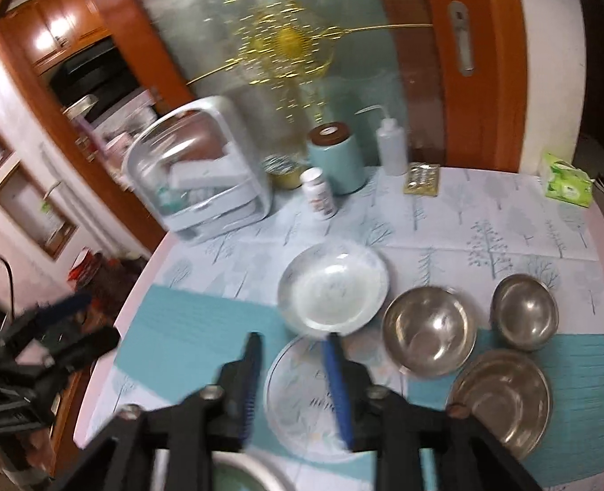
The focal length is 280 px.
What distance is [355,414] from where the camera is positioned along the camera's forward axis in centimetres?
7.3

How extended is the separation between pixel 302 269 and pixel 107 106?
198.4 centimetres

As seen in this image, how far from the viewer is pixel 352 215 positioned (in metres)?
0.537

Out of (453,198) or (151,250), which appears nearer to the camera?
(453,198)

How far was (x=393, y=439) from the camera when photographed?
5.7cm

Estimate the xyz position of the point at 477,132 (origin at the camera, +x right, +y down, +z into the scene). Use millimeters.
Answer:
(385, -256, 473)

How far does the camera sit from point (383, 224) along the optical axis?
497 millimetres

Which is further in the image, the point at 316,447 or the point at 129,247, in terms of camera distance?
the point at 129,247

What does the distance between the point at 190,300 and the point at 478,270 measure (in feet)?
1.785

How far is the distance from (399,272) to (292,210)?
284 mm

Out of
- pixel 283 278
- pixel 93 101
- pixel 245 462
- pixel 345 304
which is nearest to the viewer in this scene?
pixel 245 462

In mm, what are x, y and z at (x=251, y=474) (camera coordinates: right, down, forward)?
(-65, 302, 263)

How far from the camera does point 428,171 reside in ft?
1.798

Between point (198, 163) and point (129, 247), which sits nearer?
point (198, 163)

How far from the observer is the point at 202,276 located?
55.9cm

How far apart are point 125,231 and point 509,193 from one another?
1.656m

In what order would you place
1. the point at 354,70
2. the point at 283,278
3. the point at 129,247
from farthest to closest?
the point at 129,247 → the point at 354,70 → the point at 283,278

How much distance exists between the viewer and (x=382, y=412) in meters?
0.070

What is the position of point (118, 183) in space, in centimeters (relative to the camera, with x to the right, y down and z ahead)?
(-93.3, -33.9, 114.8)

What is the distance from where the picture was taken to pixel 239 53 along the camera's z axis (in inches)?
20.50

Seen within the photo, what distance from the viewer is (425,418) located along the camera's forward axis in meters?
0.065

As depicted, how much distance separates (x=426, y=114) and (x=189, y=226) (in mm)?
595

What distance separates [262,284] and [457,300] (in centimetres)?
33.4
